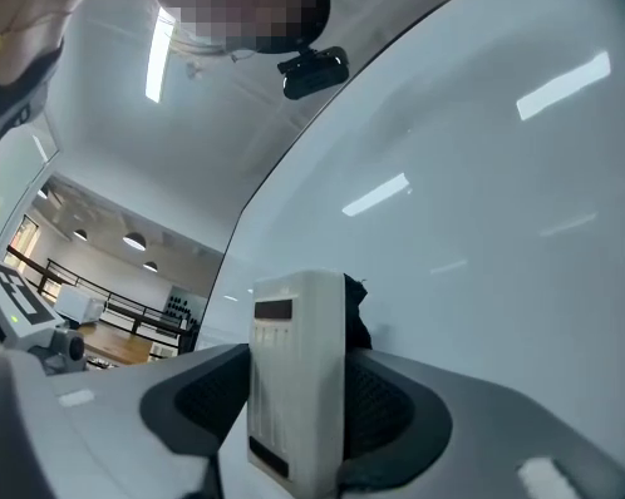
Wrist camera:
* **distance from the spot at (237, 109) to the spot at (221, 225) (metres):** 1.79
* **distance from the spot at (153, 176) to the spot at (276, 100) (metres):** 2.18
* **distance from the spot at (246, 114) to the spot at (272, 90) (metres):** 0.51
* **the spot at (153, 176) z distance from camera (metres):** 2.26
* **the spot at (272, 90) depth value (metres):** 2.15
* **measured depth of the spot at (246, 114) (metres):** 2.34
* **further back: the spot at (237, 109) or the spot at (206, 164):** spot at (206, 164)
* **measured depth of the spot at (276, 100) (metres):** 2.27
